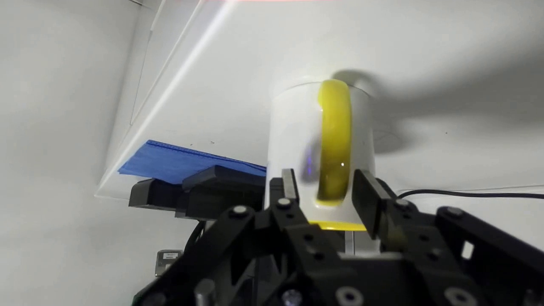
- Can you estimate how far the yellow handle near [334, 140] is from the blue mat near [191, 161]?
- about 31 cm
- The yellow handle less wide than 4 cm? Answer yes or no.
- yes
- What would a ruler say the yellow handle is, lengthwise?
- about 8 cm
